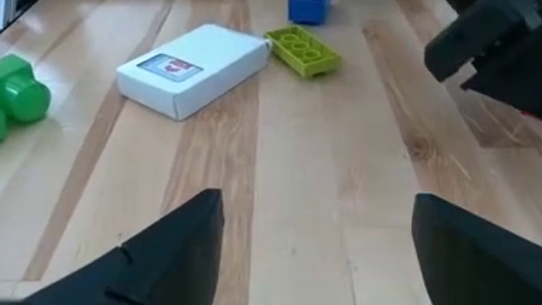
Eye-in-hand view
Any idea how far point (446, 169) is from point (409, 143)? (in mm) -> about 28 millimeters
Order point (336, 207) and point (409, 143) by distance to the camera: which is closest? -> point (336, 207)
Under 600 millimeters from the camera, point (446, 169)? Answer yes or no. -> yes
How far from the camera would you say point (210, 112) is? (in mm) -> about 302 millimeters
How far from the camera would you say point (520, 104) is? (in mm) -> about 266 millimeters
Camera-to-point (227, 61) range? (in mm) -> about 316 millimeters
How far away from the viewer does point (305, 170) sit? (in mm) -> about 255 millimeters
